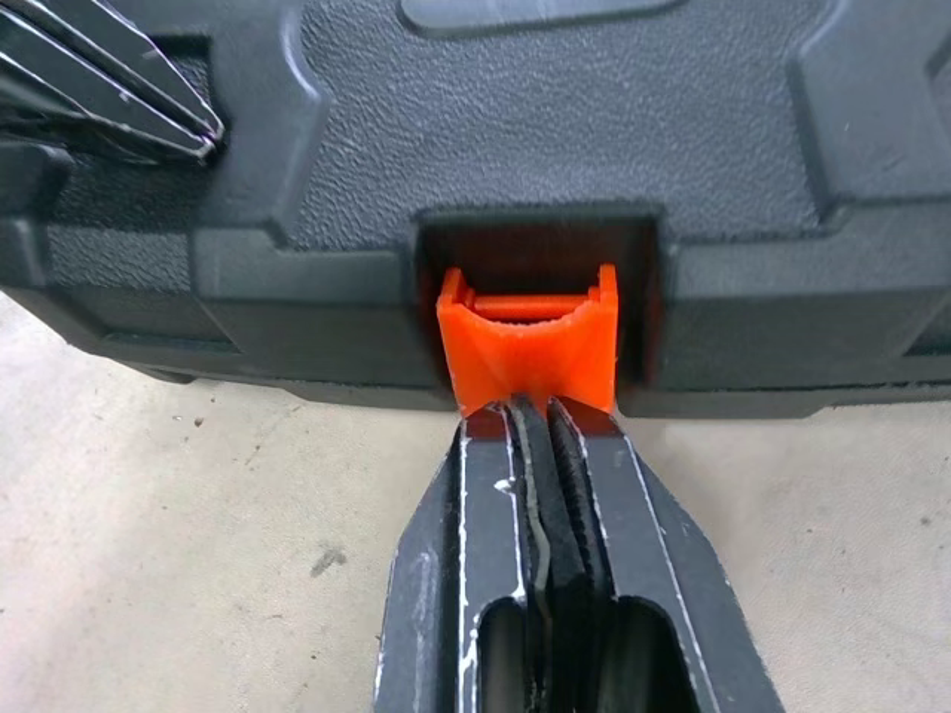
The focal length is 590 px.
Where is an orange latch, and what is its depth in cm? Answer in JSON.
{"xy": [543, 348], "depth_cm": 8.4}
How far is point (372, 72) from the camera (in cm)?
9.2
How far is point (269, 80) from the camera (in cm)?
9.2
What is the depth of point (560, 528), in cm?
6.7
